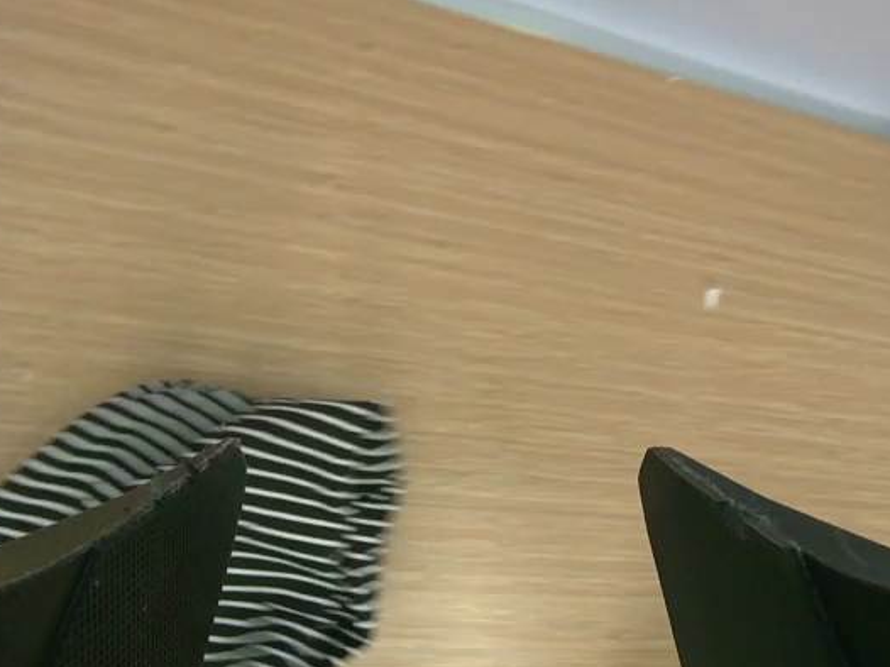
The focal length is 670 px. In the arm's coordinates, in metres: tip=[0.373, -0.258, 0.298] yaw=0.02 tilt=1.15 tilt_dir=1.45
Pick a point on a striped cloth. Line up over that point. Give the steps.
Striped cloth: at (295, 615)
Going straight down, the gripper lands at: (314, 516)
Gap right in the picture ≈ -0.007 m
Gap up in the picture ≈ -0.053 m
Picture right, in the arm's axes = (cos(yaw), sin(yaw)) = (cos(0.02), sin(0.02)) = (1.000, 0.020)
Picture up, in the arm's axes = (-sin(yaw), cos(yaw)) = (-0.020, 1.000)
Move = gap right × picture right + gap up × picture up = -0.007 × (1.000, 0.020) + (-0.053) × (-0.020, 1.000) = (-0.006, -0.053) m
Target = tip + move = (0.373, -0.258) + (-0.006, -0.053) = (0.367, -0.311) m
Distance to move = √((-0.006)² + (-0.053)²) = 0.053 m
Lined up before the move (within 0.02 m)? 0.053 ≥ 0.02, so no
